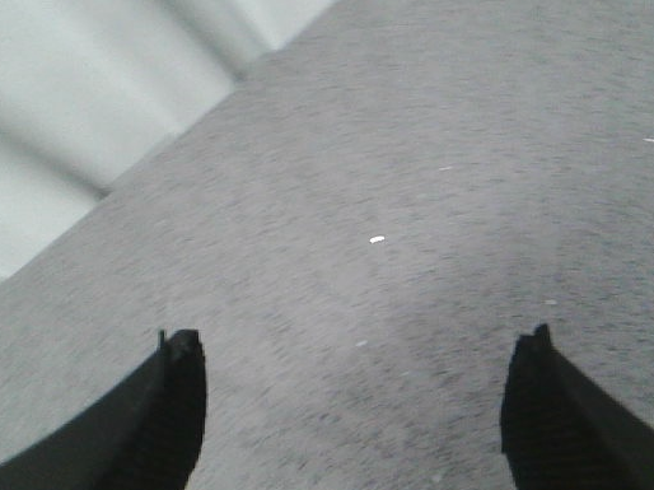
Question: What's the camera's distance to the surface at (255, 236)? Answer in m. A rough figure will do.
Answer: Somewhere near 0.47 metres.

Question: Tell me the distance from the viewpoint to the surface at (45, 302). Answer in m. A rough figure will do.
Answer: Depth: 0.52 metres.

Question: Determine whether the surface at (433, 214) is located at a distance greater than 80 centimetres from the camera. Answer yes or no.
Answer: no

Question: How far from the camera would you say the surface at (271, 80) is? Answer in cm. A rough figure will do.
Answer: Estimated at 53 centimetres.

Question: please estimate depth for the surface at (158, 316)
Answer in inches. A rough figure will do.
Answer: Roughly 19 inches.

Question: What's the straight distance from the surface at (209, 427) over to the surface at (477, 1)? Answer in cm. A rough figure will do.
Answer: It comes to 38 centimetres.

